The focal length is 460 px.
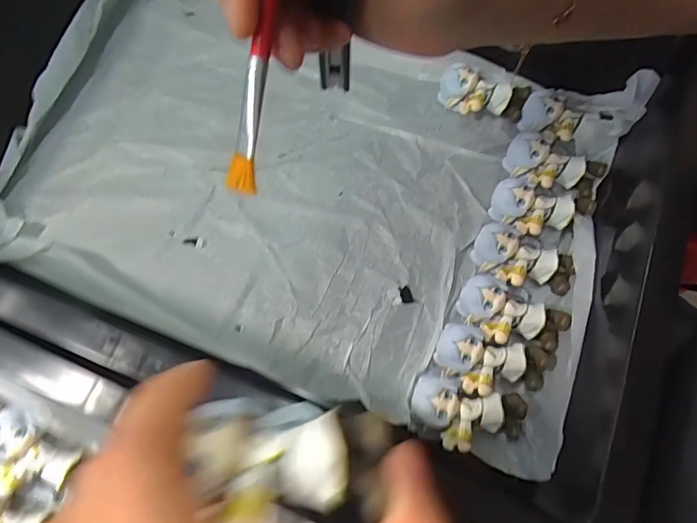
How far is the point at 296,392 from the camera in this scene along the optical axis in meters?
0.282

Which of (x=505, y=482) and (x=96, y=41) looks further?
(x=96, y=41)

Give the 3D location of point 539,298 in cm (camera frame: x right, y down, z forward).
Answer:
(12.5, 2.4, 29.8)

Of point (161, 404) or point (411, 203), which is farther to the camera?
point (411, 203)

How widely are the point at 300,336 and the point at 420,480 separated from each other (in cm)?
18.7

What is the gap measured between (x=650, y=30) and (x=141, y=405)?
284 millimetres

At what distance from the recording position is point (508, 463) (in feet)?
0.853

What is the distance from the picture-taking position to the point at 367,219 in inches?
12.70

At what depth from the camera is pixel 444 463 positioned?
0.264 metres

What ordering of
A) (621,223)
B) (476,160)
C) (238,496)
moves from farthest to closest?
(476,160) → (621,223) → (238,496)

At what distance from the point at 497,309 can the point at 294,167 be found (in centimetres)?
17.3

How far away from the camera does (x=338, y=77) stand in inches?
8.56

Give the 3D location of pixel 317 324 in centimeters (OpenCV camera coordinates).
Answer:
(-2.0, 4.1, 29.7)

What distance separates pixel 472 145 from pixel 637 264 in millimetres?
134

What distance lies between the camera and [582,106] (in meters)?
0.324

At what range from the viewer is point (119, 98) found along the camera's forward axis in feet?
1.168

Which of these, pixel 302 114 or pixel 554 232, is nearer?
pixel 554 232

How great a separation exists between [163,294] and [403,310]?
159 mm

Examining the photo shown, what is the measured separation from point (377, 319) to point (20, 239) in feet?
0.796

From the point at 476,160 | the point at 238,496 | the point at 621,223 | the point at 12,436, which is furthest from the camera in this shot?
the point at 476,160

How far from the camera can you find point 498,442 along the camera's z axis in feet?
0.887

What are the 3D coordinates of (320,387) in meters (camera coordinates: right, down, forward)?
(-0.017, 0.078, 0.281)

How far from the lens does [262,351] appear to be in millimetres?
290
